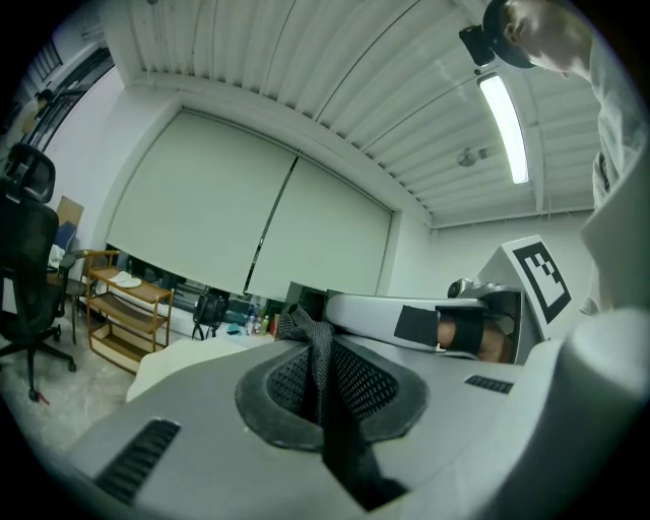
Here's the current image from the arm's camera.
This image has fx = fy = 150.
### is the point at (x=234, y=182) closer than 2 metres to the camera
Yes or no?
yes

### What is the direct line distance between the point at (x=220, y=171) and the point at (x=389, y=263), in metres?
approximately 2.35 metres

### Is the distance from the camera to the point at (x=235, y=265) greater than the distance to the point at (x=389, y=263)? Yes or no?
no

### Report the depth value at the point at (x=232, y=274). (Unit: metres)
approximately 1.30 metres

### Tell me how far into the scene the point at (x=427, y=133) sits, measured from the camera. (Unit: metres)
approximately 1.17 metres

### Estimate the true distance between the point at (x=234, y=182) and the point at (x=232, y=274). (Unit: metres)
approximately 0.92 metres

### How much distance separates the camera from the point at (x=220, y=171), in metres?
approximately 1.23 metres

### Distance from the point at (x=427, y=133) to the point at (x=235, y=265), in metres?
approximately 2.37 metres

